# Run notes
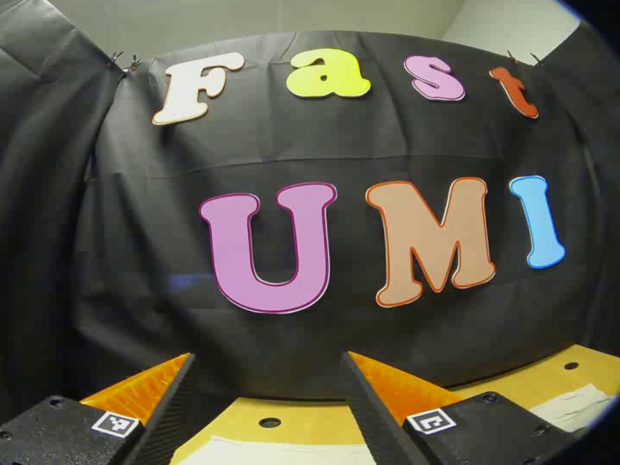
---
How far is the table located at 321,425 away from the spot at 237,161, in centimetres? Somewhere around 74.0 centimetres.
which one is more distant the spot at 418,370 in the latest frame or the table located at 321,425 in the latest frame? Farther: the spot at 418,370 in the latest frame
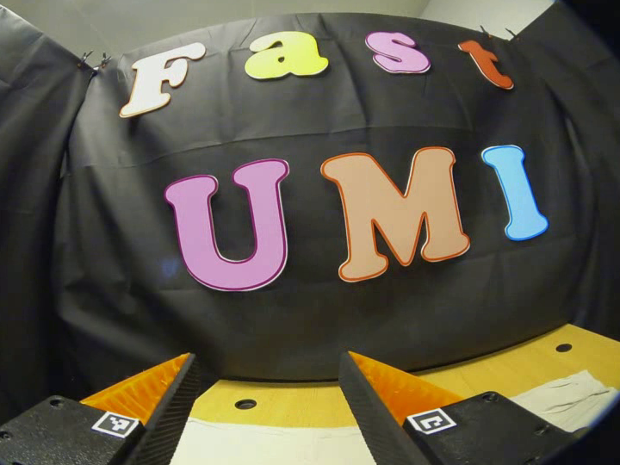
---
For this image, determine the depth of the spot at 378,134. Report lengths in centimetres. About 58.1 centimetres.
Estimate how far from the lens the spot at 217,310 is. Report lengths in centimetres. That's 59.1 centimetres.
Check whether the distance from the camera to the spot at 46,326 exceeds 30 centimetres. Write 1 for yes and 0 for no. 1
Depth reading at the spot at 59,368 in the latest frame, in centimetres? Close to 48.0 centimetres.
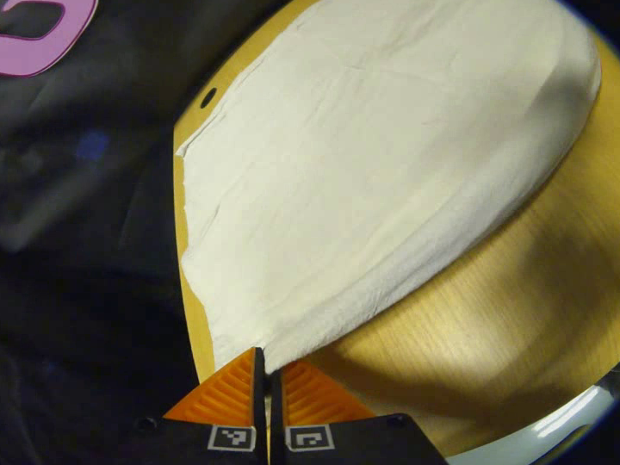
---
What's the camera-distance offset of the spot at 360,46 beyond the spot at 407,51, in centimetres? Something like 4.0 centimetres.
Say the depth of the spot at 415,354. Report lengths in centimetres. About 11.6 centimetres.
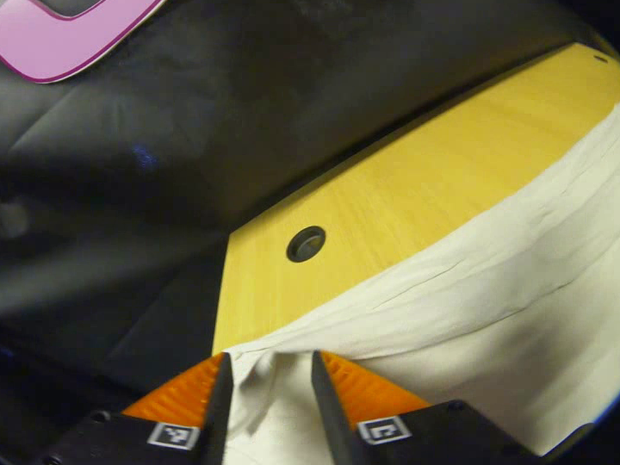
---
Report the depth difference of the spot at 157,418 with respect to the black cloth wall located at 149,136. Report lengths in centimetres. My estimate is -21.4 centimetres.
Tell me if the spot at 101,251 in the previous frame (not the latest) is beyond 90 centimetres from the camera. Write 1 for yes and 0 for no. 0
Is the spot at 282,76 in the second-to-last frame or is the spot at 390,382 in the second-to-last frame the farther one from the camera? The spot at 282,76 in the second-to-last frame is deeper.
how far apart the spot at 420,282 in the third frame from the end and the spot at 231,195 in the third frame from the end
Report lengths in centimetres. It comes to 47.9 centimetres.
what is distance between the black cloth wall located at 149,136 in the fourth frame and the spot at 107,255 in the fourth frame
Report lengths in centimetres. That's roughly 22.9 centimetres.
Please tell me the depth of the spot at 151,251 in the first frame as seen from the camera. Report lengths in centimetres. Somewhere near 58.8 centimetres.
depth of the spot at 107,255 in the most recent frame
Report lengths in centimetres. 34.9 centimetres, roughly.
